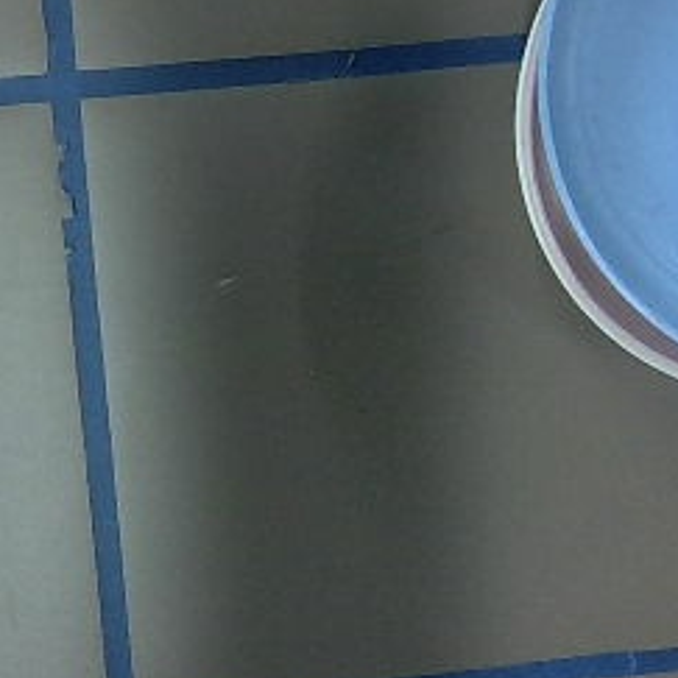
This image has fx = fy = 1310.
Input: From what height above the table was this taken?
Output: It's 46.1 centimeters up.
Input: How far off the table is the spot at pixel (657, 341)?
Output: It's 1.6 centimeters up.
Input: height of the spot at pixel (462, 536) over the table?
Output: Its height is 0.0 centimeters.
